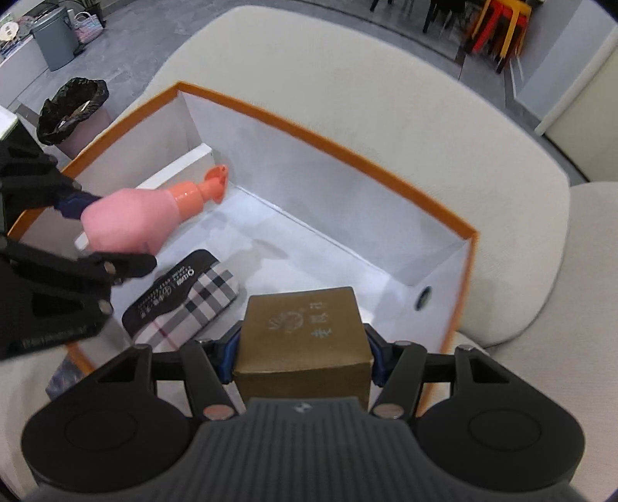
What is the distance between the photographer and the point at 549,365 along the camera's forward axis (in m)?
0.211

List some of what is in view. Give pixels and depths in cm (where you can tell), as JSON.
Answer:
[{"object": "plaid case", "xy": [193, 305], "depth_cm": 21.3}, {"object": "black-lined bin", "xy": [73, 112]}, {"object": "pink bottle", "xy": [131, 224], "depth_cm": 13.7}, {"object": "box", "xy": [346, 153], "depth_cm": 19.6}, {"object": "gold cube", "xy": [305, 332], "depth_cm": 11.4}]

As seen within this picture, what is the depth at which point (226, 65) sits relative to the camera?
27.8 cm

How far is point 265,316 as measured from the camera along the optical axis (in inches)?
4.88

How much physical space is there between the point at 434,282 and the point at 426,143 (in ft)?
0.481

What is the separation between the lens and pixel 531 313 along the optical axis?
0.264 meters

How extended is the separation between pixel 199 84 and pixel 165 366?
1.056 feet

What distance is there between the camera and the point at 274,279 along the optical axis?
0.259 metres

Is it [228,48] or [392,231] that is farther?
[228,48]

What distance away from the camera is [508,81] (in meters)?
1.226

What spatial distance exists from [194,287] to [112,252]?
97 mm

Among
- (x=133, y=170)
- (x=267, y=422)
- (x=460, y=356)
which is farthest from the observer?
(x=133, y=170)

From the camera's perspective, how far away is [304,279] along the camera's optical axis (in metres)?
0.262

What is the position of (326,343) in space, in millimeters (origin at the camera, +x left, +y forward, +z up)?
(-7, 108, -31)

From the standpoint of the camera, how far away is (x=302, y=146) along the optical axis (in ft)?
0.690

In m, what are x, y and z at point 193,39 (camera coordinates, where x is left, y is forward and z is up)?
(0.162, 0.294, 0.313)

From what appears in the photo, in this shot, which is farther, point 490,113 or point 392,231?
point 490,113

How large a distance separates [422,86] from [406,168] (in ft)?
0.394
